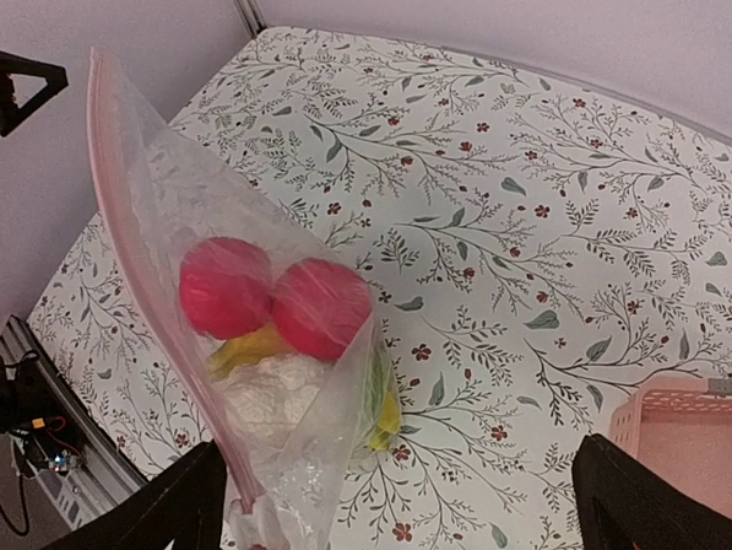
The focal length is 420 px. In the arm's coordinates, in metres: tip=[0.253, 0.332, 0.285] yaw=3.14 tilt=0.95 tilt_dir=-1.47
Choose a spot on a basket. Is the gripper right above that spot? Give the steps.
Basket: pixel (709, 433)
Spot straight below the gripper: (446, 464)
Gap right in the picture ≈ 0.256 m
Gap up in the picture ≈ -0.013 m, after correcting for the viewing angle (in raw pixels, the point is above the landing spot)
Picture right, in the arm's axes = (cos(yaw), sin(yaw)) = (cos(3.14), sin(3.14)) = (-1.000, 0.002)
Picture up, in the arm's axes = (-sin(yaw), cos(yaw)) = (-0.002, -1.000)
Move = gap right × picture right + gap up × picture up = 0.256 × (-1.000, 0.002) + (-0.013) × (-0.002, -1.000) = (-0.256, 0.014) m
Target = tip + move = (0.253, 0.332) + (-0.256, 0.014) = (-0.003, 0.346) m
Distance to move = √((-0.256)² + 0.014²) = 0.256 m
Lined up (within 0.02 m)? 0.256 ≥ 0.02, so no
